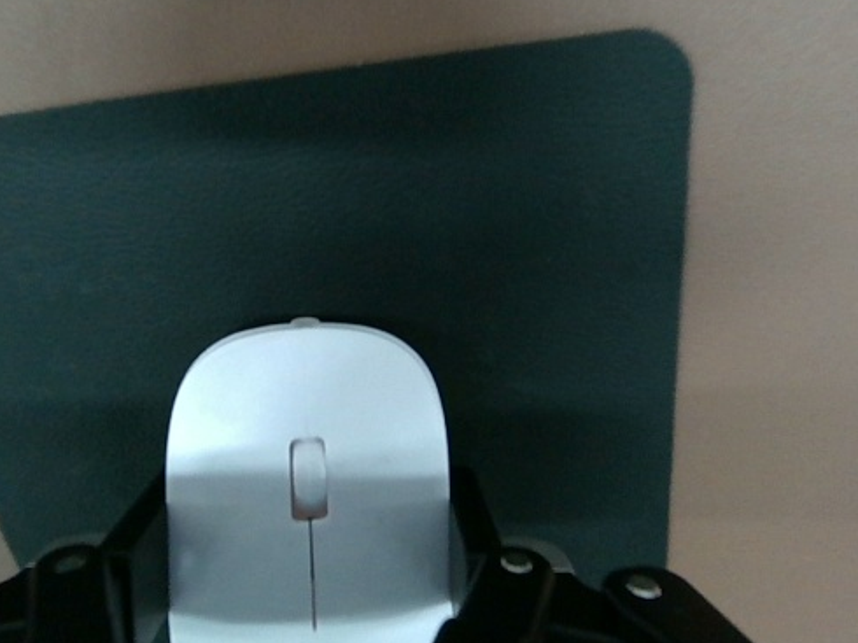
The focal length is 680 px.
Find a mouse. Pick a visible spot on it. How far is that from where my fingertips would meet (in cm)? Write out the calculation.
Where the fingertips would meet: at (316, 497), depth: about 16.4 cm
Mouse: at (309, 465), depth: about 13.2 cm
Forward = object depth - fingertip depth = 13.2 - 16.4 = -3.2 cm
Right of the fingertips: about 0.1 cm
Down from the fingertips: about -1.8 cm
Distance = sqrt(forward^2 + right^2 + down^2) = sqrt((-3.2)^2 + 0.1^2 + (-1.8)^2) = 3.7 cm
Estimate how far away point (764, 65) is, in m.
0.120
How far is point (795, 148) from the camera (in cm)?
12.6
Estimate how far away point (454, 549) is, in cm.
13.4
